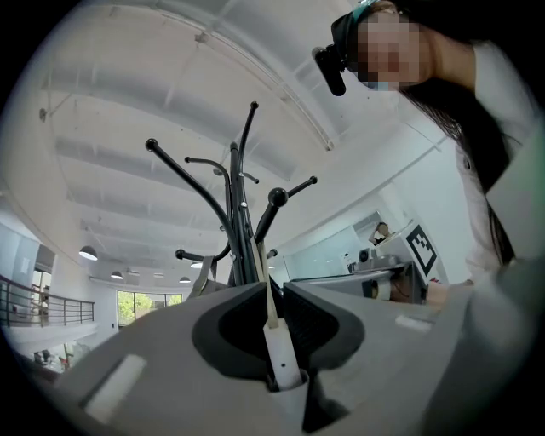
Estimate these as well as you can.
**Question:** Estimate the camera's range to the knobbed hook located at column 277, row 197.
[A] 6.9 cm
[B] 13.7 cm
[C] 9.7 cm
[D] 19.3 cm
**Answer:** [B] 13.7 cm

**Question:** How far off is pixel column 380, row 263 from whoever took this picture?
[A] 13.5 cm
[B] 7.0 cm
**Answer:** [A] 13.5 cm

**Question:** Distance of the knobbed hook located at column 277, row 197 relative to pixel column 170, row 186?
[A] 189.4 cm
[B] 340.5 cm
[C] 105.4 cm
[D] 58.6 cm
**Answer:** [B] 340.5 cm

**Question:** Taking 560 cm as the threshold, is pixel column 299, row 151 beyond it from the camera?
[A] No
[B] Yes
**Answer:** [A] No

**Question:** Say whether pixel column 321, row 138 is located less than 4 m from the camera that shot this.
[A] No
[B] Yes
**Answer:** [B] Yes

